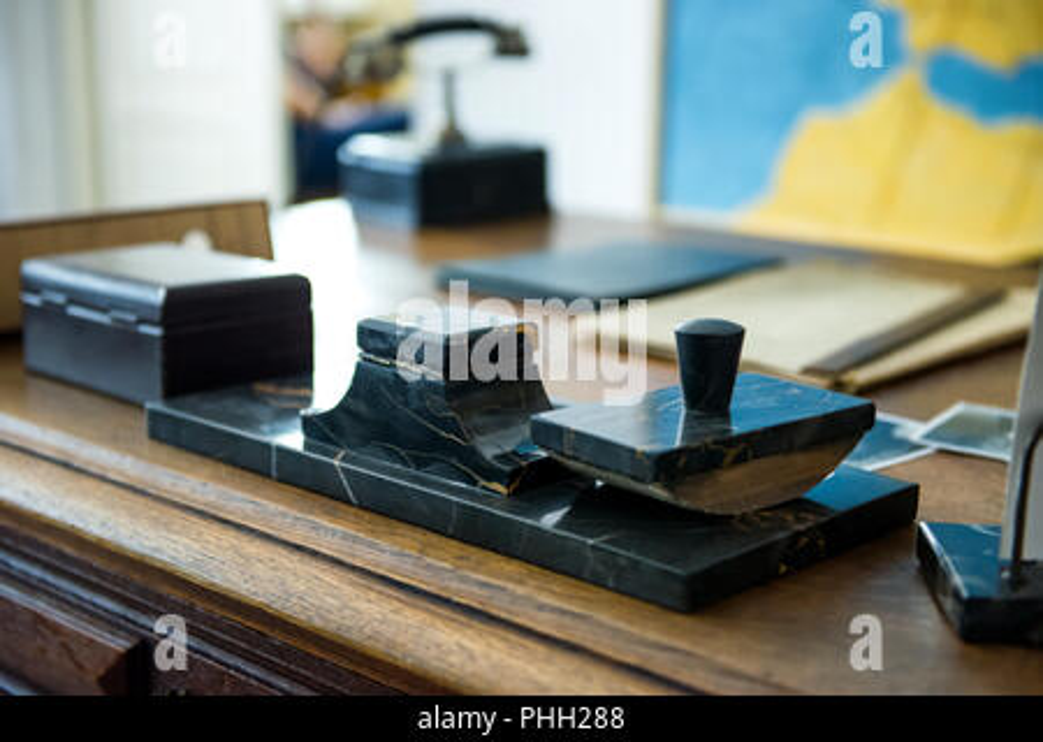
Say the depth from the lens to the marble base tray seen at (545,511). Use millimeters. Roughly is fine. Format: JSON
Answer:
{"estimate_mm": 850}
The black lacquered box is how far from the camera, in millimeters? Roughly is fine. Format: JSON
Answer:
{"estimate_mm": 1017}
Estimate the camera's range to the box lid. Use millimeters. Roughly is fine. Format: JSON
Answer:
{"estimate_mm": 1025}
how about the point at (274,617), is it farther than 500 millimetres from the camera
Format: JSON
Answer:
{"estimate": true}
